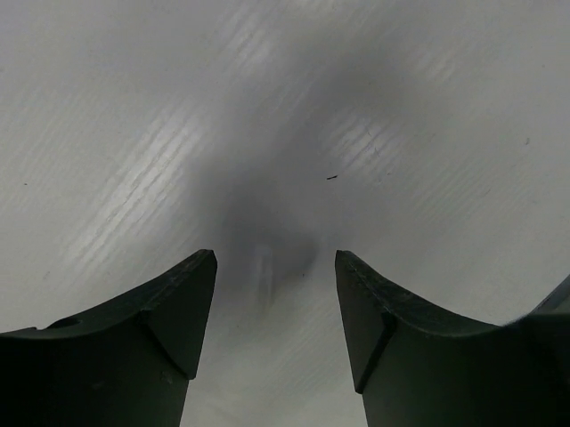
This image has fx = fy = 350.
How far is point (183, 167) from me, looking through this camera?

15.4 centimetres

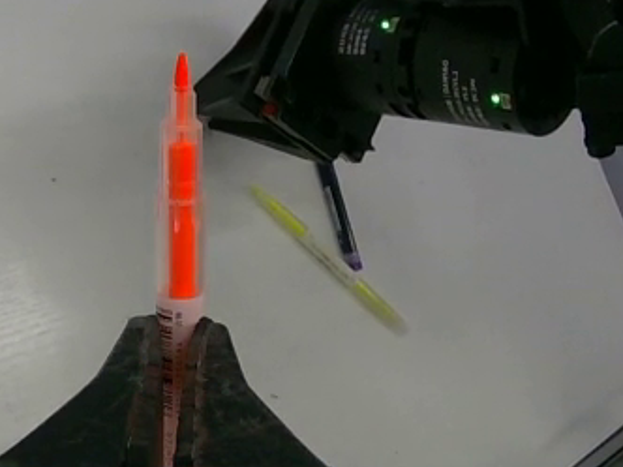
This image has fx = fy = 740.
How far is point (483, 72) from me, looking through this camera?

29.6 centimetres

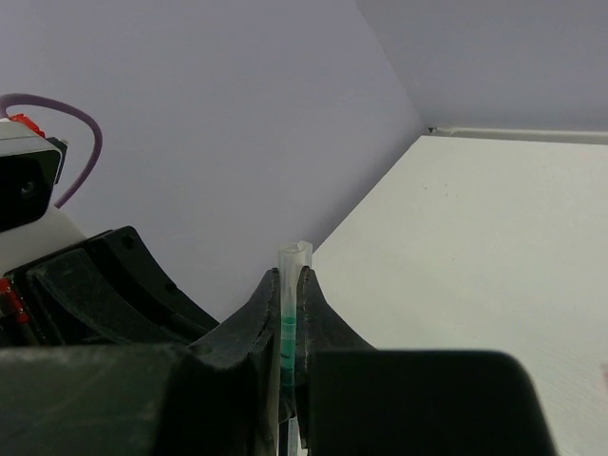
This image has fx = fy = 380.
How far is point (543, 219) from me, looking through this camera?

46.6 centimetres

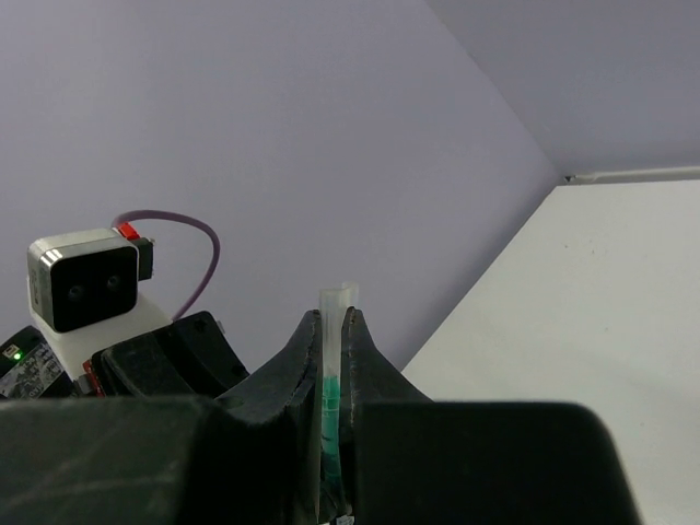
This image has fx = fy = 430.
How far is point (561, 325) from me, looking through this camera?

54.3 centimetres

